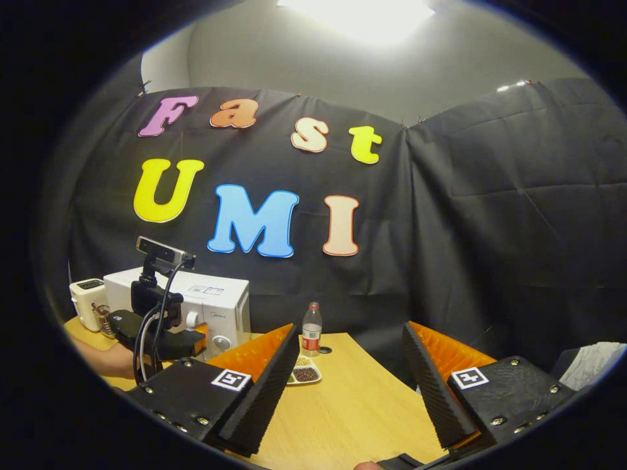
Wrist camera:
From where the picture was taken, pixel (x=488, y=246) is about 57 centimetres away.
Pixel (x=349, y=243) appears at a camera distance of 92 centimetres.
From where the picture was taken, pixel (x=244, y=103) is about 84 centimetres away.
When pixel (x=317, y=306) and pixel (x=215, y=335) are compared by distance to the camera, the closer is pixel (x=215, y=335).
